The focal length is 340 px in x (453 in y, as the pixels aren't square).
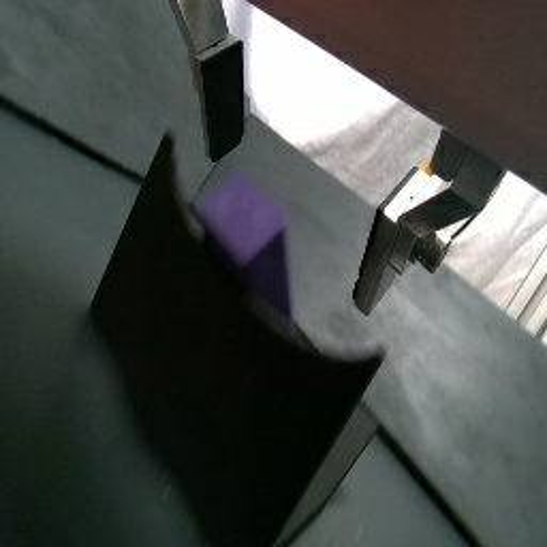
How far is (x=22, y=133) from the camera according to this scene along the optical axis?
0.884 ft

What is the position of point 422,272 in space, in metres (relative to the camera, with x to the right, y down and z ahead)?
(0.188, -0.003, 0.403)

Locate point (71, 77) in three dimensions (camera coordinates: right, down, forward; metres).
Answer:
(-0.191, -0.145, 0.324)

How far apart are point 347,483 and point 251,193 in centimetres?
15.1

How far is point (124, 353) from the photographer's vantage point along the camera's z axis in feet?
0.48

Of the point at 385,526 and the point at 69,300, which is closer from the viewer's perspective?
the point at 69,300

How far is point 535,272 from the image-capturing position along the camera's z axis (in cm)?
42.6

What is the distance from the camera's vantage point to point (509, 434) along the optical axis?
30.0 centimetres

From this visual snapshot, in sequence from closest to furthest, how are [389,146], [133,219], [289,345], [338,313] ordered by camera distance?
[289,345] → [133,219] → [338,313] → [389,146]

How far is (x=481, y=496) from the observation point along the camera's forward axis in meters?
0.27

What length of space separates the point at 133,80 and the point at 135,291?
312 millimetres

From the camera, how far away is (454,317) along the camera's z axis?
1.210 ft

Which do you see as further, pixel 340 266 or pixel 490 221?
pixel 490 221

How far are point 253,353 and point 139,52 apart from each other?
0.39 m

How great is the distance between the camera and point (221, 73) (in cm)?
12.3

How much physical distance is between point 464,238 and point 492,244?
0.04 m

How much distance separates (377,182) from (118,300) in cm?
50.2

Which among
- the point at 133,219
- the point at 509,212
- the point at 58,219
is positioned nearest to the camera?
the point at 133,219

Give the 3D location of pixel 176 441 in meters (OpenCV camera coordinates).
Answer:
(-0.035, 0.048, 0.128)

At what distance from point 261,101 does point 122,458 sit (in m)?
0.65

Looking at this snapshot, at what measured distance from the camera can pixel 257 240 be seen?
0.384 ft

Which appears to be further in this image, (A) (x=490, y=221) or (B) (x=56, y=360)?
(A) (x=490, y=221)

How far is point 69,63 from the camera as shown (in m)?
0.32
